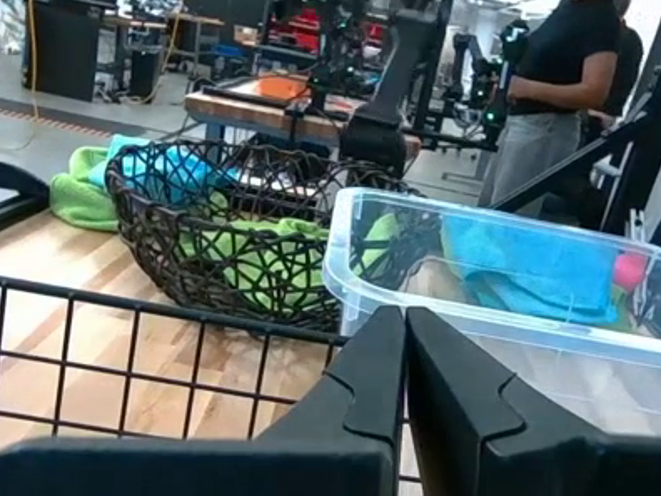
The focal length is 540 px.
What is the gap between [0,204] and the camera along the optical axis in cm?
59.9

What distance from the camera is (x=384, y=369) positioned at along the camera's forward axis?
76 millimetres

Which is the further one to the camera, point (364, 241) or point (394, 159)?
point (394, 159)

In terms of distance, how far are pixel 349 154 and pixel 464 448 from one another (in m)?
0.682

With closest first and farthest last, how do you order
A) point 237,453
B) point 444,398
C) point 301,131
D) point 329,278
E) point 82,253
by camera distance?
point 237,453
point 444,398
point 329,278
point 82,253
point 301,131

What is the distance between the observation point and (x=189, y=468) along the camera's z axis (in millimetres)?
35

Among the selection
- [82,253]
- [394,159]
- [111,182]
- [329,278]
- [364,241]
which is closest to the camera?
[329,278]

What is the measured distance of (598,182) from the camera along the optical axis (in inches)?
30.02

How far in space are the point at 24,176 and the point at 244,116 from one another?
4.015ft

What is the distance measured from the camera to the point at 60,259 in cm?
55.1

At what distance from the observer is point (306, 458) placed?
0.035 meters

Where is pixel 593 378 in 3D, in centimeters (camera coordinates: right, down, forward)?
(12.6, 6.2, 25.2)

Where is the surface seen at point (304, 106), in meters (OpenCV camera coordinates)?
(-0.090, -0.503, 1.918)

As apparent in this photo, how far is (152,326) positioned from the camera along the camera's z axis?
469mm

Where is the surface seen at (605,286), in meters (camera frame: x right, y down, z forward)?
(0.216, 0.030, 0.414)

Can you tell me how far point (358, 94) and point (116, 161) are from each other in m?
1.690

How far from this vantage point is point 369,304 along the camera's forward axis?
24.5 centimetres

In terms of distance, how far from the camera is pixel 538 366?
9.90 inches

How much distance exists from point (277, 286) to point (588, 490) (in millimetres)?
413

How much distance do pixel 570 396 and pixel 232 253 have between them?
285mm

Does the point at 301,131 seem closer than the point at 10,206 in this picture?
No

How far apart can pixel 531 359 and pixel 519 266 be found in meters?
0.181

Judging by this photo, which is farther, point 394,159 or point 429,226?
point 394,159
